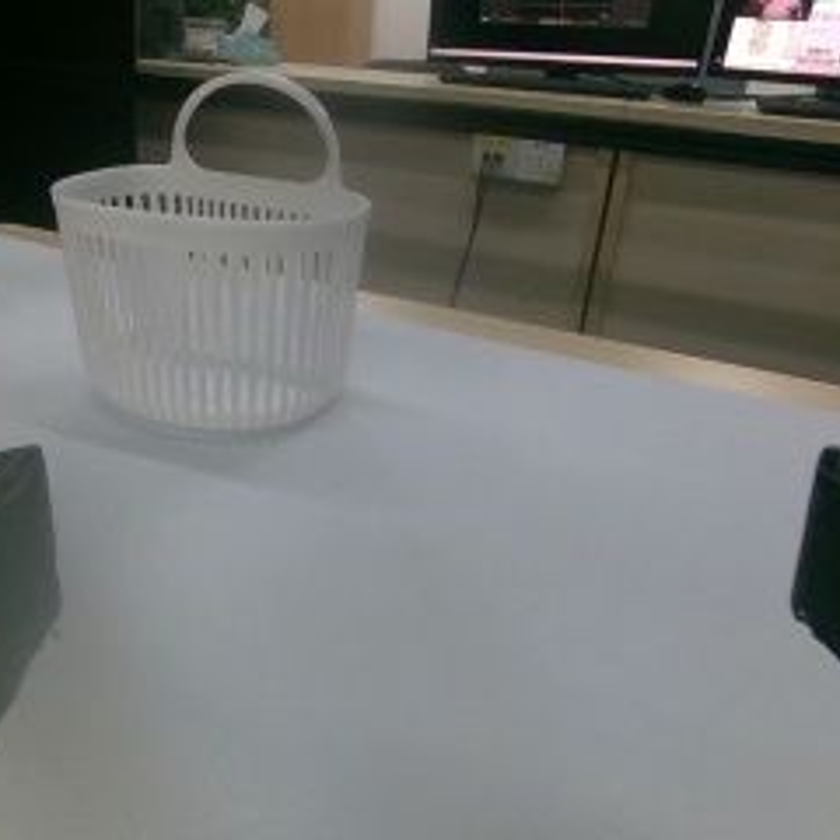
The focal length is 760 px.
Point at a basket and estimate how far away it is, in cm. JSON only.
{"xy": [211, 253], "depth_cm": 29.2}
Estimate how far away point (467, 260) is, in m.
1.553
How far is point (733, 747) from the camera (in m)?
0.198
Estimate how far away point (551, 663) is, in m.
0.221
